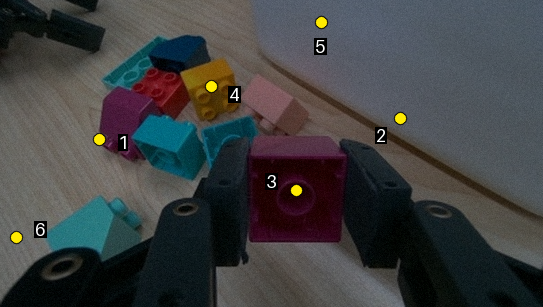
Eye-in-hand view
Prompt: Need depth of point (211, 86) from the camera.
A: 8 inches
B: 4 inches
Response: A: 8 inches

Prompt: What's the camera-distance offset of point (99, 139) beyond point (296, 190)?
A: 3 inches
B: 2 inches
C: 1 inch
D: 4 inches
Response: D: 4 inches

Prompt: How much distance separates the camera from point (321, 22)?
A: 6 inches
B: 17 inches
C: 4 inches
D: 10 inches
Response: A: 6 inches

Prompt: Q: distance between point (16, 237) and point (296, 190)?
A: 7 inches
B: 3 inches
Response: A: 7 inches

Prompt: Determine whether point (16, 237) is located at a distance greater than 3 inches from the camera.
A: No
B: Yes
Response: B: Yes

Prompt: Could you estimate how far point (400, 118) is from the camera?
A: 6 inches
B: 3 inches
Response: A: 6 inches

